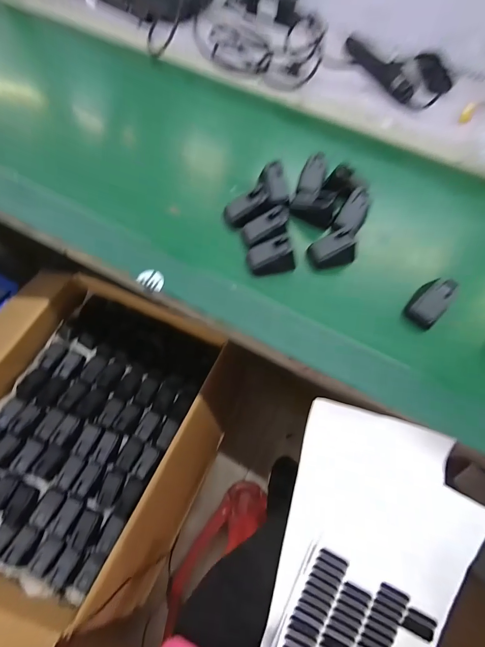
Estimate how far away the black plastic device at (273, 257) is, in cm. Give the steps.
Opposite edges: (246, 263), (293, 250)
Actual size ≈ 6.9 cm
Size in the image = √((293 - 246)² + (263 - 250)²) = 49 px
Focal length ≈ 310 px
Depth = focal length · actual size / size in the image = 310 · 6.9 / 49 = 43.7 cm
